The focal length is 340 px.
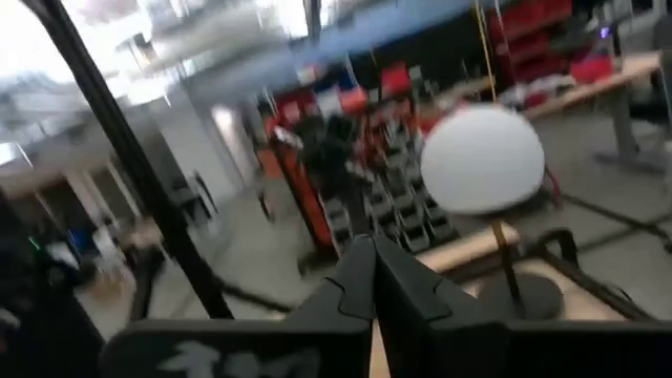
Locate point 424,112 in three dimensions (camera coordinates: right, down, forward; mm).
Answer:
(734, -664, 2861)

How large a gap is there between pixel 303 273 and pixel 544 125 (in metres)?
3.618

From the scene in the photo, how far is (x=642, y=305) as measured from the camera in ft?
4.936

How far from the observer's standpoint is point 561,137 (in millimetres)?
3749

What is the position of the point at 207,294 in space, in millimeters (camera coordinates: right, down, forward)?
(-286, 225, 743)

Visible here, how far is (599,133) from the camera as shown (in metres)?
3.428

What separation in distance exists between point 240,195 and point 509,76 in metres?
4.178

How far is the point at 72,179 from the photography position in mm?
4457

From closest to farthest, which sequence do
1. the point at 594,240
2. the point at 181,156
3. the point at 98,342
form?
the point at 98,342
the point at 594,240
the point at 181,156

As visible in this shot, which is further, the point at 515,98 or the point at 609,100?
the point at 609,100

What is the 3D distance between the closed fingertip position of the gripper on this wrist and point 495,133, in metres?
0.499

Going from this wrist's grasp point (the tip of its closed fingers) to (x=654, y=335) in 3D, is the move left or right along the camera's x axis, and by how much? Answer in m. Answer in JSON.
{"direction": "right", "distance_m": 0.022}

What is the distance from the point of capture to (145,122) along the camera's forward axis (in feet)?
16.580

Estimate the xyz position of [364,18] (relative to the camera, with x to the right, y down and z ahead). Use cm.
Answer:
(36.6, -232.2, 453.5)

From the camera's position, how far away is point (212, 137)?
16.821 ft

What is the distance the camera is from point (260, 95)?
16.090 feet

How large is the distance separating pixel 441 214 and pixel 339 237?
2.507ft

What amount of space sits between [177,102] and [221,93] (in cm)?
65.5

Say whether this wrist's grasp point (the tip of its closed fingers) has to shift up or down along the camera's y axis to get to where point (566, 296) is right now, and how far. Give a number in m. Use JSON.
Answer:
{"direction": "down", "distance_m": 0.181}

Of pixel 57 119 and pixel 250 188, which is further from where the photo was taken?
pixel 250 188

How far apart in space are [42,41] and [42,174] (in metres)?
1.798

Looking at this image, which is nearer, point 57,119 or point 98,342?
point 98,342

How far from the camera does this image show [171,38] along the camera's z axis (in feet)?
13.355

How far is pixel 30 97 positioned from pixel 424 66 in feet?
15.408

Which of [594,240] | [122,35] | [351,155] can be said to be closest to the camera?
[351,155]

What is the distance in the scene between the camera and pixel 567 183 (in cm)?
277.1

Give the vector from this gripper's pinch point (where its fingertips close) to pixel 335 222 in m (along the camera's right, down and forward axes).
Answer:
(-0.026, 0.208, 2.441)
